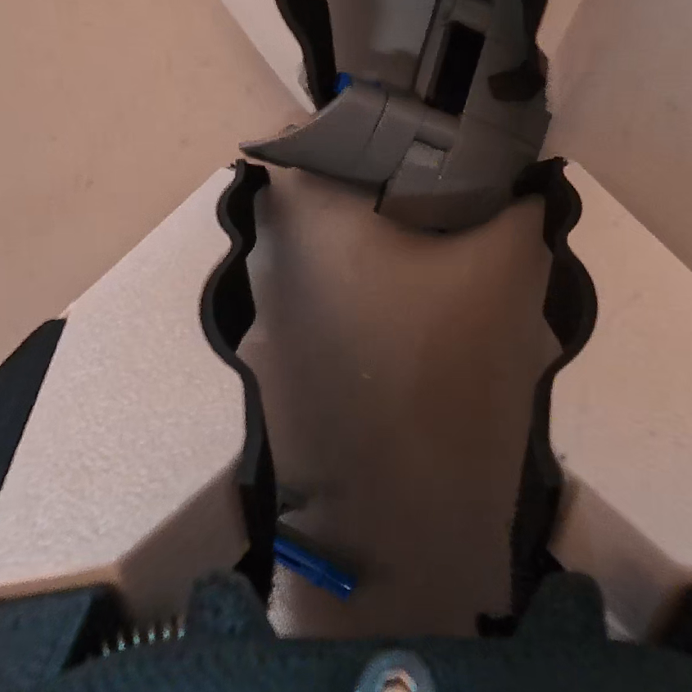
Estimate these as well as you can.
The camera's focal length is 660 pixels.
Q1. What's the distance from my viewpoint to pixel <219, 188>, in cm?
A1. Looks like 12 centimetres.

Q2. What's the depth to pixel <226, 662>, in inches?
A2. 2 inches or so.

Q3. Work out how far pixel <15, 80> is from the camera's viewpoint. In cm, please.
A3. Pixel <15, 80> sits about 15 centimetres away.

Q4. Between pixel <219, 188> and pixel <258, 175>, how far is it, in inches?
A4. I'd say 1 inch.

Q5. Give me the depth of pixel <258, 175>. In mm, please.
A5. Estimated at 147 millimetres.

